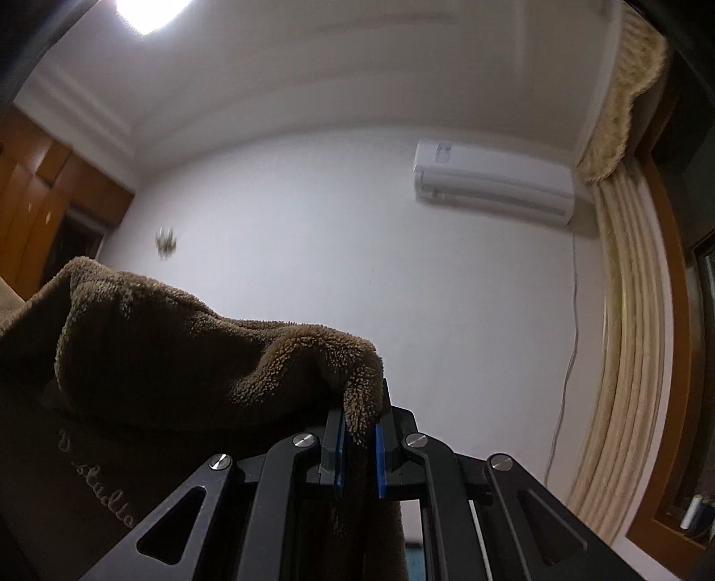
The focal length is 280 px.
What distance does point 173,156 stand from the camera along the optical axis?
2153 mm

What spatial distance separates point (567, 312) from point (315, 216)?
4.582 ft

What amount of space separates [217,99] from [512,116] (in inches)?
83.49

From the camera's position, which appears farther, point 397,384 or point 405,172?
point 405,172

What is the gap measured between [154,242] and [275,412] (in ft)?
9.061

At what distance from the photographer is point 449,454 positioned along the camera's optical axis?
66mm

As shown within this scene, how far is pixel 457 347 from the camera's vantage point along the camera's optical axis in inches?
44.42

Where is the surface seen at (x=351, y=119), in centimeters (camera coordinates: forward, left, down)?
(153.8, 7.0, -133.7)

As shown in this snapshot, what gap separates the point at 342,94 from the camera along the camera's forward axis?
4.450ft

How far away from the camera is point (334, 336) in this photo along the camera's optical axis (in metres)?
0.100

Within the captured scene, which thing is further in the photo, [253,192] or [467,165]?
[253,192]

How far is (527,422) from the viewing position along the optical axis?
0.969 meters

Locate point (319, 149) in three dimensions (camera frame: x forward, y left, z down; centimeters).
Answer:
(162.8, 28.7, -113.5)

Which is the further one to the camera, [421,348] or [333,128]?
[333,128]

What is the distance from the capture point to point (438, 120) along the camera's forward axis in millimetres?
1363

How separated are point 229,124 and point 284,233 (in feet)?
4.386

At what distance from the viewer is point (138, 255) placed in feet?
6.677
